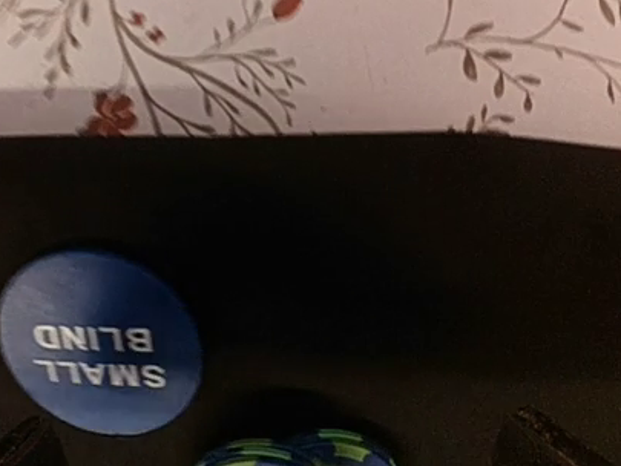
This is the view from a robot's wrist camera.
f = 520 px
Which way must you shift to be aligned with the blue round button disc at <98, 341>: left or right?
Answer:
The blue round button disc at <98, 341>? left.
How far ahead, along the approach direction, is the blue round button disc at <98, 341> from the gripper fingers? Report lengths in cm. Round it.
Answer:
Estimated 2cm.
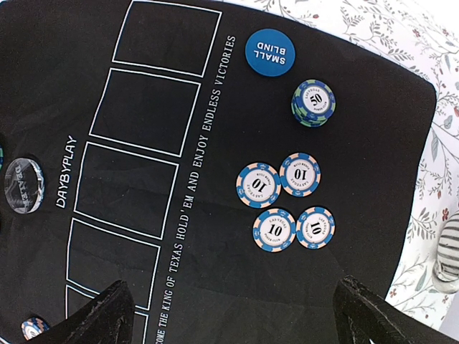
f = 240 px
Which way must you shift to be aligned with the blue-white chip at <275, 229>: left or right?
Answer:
The blue-white chip at <275, 229>? right.
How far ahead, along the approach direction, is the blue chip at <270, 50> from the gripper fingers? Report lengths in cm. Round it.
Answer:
Estimated 18cm.
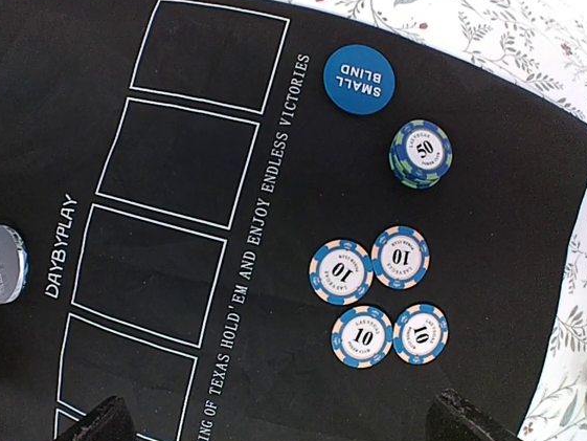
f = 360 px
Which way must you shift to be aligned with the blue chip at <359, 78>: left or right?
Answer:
The blue chip at <359, 78>? right.
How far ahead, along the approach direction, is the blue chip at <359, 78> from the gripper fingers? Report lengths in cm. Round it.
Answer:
Estimated 18cm.
